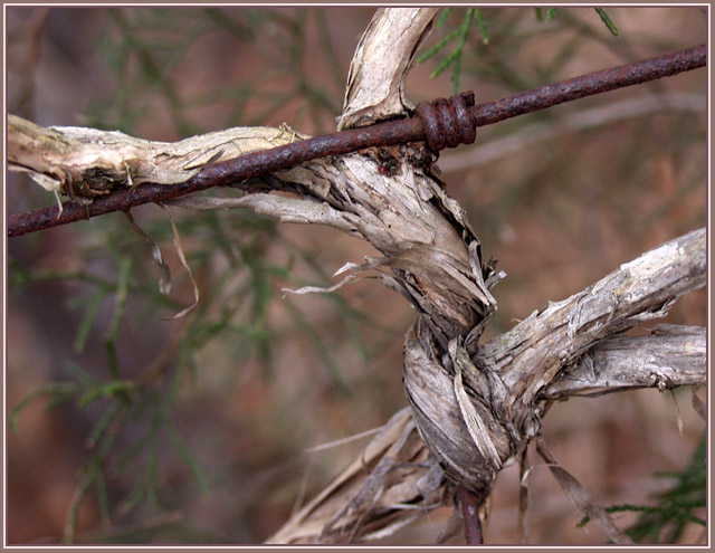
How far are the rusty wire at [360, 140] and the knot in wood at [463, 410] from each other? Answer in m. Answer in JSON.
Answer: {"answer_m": 0.040}
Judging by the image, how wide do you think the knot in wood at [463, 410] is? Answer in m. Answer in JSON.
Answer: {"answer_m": 0.014}
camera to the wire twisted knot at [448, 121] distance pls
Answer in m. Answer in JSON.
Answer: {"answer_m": 0.124}
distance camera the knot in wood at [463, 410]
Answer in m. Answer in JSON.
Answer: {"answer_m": 0.131}
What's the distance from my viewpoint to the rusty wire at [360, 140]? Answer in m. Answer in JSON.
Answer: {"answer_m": 0.124}
